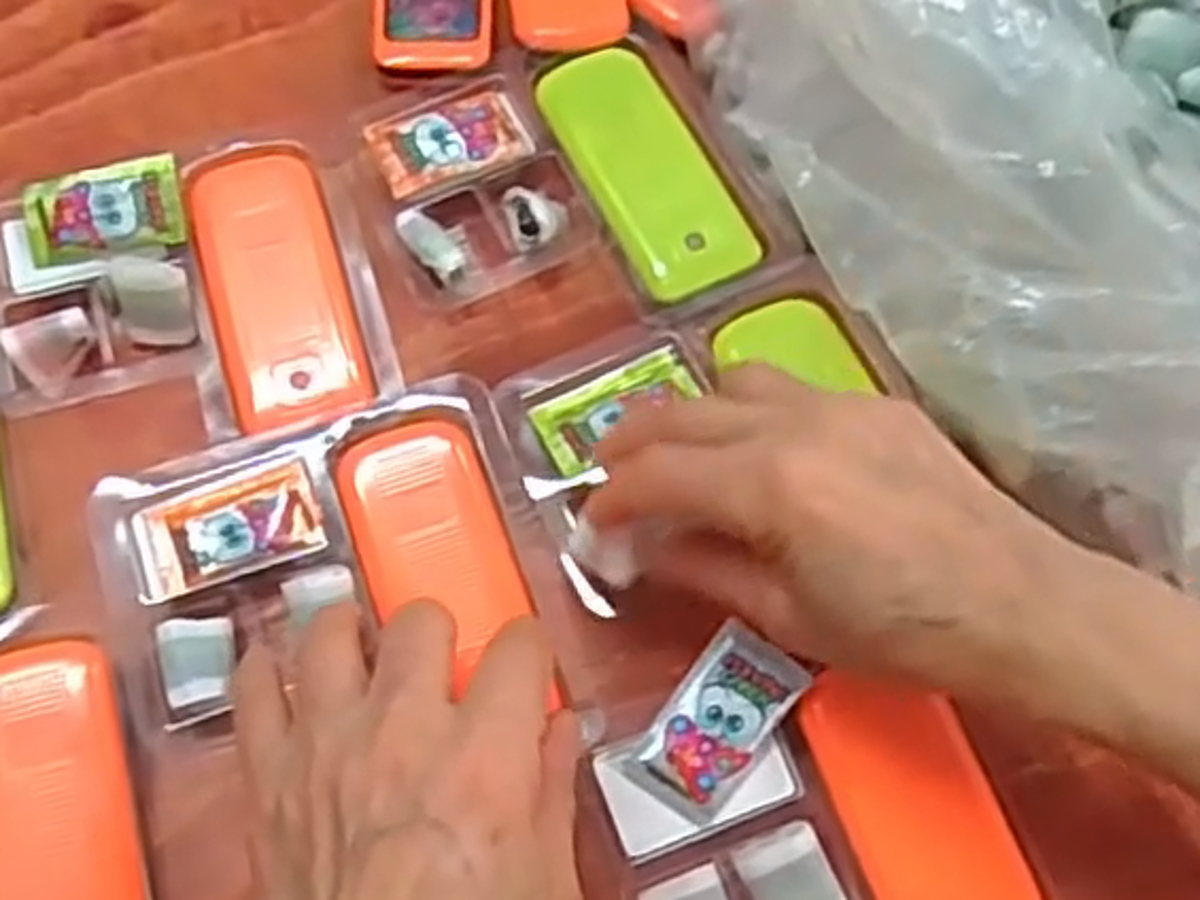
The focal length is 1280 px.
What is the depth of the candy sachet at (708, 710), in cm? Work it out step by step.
Endpoints: (773, 646), (660, 800)
Actual size ≈ 5.5 cm
Size in the image = √((773 − 660)² + (800 − 646)²) = 191 px
Depth = focal length × actual size ÷ size in the image = 1280 × 5.5 ÷ 191 = 36.9 cm
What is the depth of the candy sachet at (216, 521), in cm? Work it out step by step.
Endpoints: (135, 561), (320, 502)
Actual size ≈ 6.0 cm
Size in the image = √((320 − 135)² + (561 − 502)²) = 194 px
Depth = focal length × actual size ÷ size in the image = 1280 × 6.0 ÷ 194 = 39.6 cm
